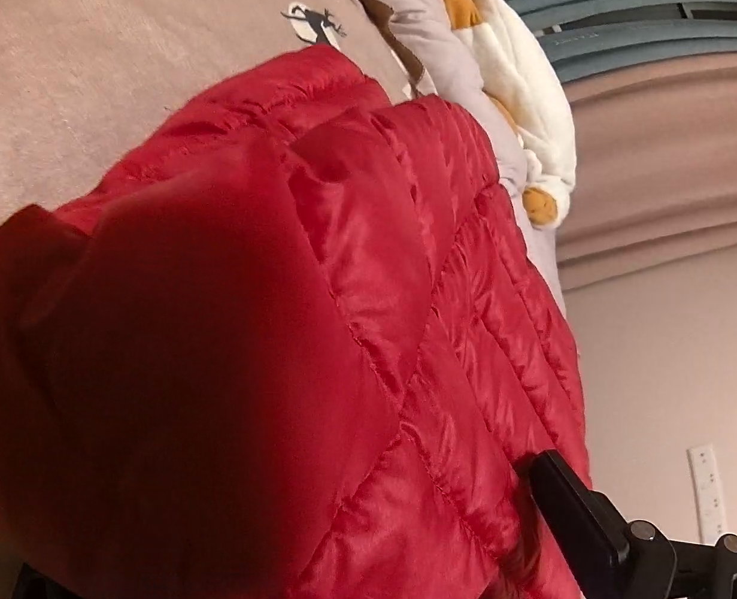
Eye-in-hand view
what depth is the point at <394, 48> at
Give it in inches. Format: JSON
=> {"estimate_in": 14.7}
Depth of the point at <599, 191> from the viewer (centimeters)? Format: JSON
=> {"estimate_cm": 118.5}
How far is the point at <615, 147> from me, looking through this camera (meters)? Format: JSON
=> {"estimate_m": 1.055}
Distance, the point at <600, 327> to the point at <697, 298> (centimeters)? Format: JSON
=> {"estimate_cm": 47.7}
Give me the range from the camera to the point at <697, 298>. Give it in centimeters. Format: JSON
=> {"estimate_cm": 107.2}
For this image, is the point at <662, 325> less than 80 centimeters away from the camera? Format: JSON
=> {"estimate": false}
